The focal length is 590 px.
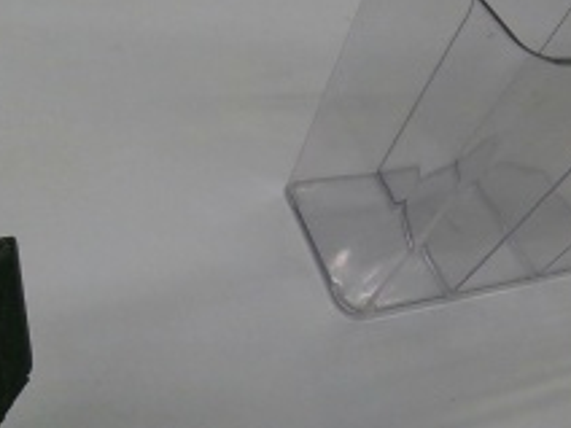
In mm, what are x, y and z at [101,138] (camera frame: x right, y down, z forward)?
(-66, -27, 210)

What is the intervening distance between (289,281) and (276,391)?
0.040m

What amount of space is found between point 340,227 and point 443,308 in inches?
1.79

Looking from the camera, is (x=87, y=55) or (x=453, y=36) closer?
(x=453, y=36)

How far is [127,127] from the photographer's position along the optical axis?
217 millimetres

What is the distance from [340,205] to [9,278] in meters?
0.130

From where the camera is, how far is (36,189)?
0.619ft

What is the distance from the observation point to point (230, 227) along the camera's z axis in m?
0.200

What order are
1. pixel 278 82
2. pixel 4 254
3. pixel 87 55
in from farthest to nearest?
pixel 278 82 > pixel 87 55 > pixel 4 254

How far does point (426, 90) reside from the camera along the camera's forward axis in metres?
0.144

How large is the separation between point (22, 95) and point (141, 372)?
0.383 ft

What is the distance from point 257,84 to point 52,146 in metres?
0.090

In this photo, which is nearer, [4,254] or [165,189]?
[4,254]

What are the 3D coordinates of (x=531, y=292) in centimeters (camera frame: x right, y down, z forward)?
(9.2, 2.9, 21.9)

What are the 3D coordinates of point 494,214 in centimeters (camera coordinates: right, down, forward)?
(5.7, 0.0, 16.2)

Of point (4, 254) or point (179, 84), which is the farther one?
point (179, 84)

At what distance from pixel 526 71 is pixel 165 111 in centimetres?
14.5

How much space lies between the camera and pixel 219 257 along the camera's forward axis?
0.191 meters

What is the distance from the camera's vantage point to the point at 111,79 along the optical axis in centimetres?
23.1

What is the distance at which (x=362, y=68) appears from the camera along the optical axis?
17.2 centimetres

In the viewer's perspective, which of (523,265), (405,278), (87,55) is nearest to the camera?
(405,278)

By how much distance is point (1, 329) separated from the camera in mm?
81

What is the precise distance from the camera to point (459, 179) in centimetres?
14.3
